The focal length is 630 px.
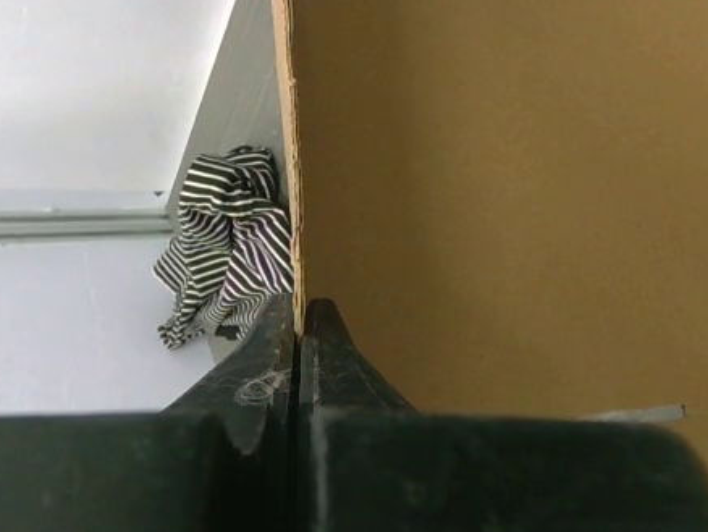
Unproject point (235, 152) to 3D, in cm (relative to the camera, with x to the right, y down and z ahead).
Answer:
(-10.7, -10.2, 56.0)

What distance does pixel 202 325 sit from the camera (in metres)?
0.650

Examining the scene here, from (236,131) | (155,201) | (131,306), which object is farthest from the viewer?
(155,201)

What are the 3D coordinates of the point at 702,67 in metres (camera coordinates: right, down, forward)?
(0.115, -0.066, 0.215)

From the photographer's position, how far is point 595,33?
203mm

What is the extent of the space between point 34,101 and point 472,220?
605 millimetres

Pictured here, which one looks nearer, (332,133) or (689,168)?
(332,133)

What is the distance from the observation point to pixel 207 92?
2.215 feet

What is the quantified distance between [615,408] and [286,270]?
0.349 m

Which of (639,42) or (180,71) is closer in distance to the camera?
(639,42)

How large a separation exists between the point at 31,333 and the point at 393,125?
640 mm

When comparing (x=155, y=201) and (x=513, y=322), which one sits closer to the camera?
(x=513, y=322)

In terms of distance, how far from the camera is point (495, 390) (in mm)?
187

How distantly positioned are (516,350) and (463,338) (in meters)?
0.017

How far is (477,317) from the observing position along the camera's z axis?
18.6 cm

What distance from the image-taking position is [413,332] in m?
0.180

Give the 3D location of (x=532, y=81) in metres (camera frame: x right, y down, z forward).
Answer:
(0.054, -0.056, 0.195)

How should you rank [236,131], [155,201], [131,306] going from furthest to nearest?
[155,201] → [131,306] → [236,131]

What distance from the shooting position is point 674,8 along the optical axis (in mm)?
213

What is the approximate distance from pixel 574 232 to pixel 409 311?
58 mm

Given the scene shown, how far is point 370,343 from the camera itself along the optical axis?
0.575 ft

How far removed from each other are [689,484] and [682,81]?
211 mm

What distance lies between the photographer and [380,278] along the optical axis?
0.178 m
